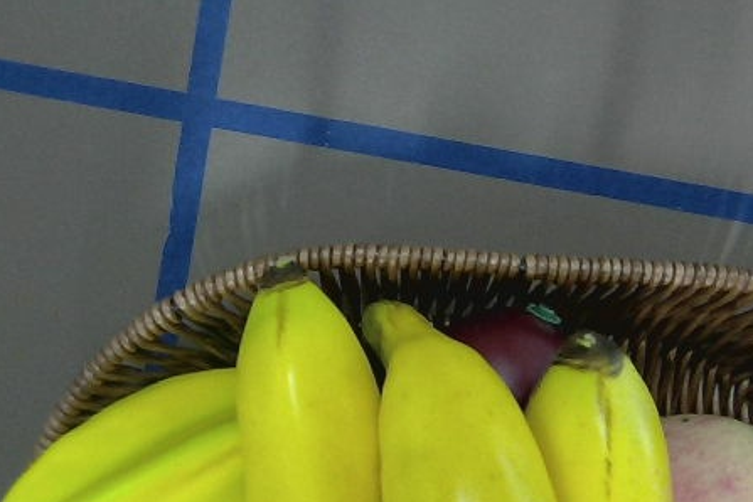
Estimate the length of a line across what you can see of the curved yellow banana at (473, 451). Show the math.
Physical size: about 2.9 cm
Endpoints: (382, 460), (536, 445)
Size in pixels = sqrt((536 - 382)^2 + (460 - 445)^2) = 155 px
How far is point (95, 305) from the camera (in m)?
0.267
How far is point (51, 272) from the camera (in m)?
0.265
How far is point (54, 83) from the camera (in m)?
0.251
